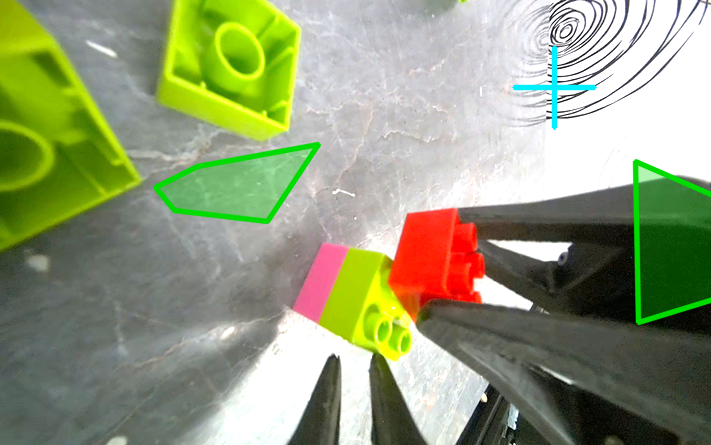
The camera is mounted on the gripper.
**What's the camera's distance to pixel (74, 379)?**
0.065 metres.

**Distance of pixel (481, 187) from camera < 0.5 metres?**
Yes.

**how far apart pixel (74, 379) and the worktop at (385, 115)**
0.158 metres.

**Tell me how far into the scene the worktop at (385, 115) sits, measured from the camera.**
0.147 metres.

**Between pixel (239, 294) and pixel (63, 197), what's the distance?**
0.054 metres.

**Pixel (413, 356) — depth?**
0.186 metres.

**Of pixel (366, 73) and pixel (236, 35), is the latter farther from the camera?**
No.

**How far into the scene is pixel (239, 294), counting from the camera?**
0.094 metres.

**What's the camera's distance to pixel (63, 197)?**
0.053 metres.

